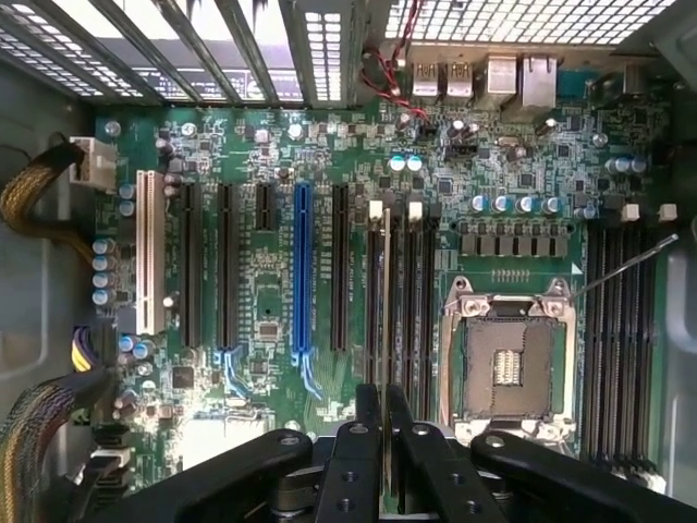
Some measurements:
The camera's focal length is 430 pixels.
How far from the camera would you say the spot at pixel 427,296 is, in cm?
23.7 centimeters

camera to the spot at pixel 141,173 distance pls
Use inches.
8.7 inches

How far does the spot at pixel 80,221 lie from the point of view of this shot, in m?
0.227 meters

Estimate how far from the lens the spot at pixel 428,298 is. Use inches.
9.3 inches

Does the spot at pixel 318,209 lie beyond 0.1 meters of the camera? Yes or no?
yes

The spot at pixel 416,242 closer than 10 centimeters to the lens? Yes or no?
no

